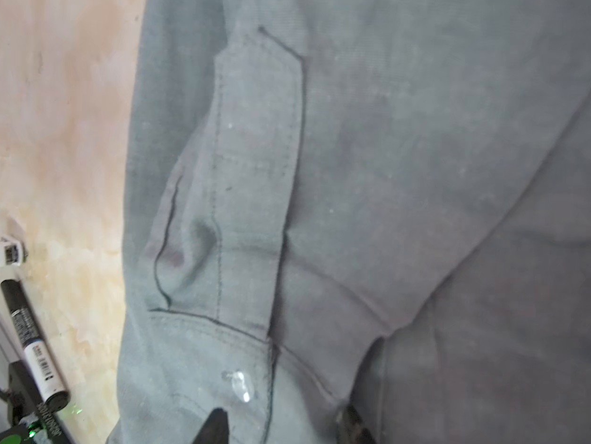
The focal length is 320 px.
Operator: To push the black marker located at (x=48, y=380) toward the white button located at (x=240, y=382), should I put my hand on the right or left side of the black marker located at (x=48, y=380), as seen from the camera?
Robot: left
Operator: To get the black marker located at (x=48, y=380) sliding toward the white button located at (x=240, y=382), which side of it do I hit, right or left, camera view?
Robot: left
Operator: If you moved straight from the lens to each object at the same pace, which trip, to the black marker located at (x=48, y=380) or the white button located at (x=240, y=382), would be slower?
Robot: the black marker
Operator: Does `assert z(the white button located at (x=240, y=382)) >= z(the black marker located at (x=48, y=380))` pass, with z the distance along the camera's optical axis?
Robot: no
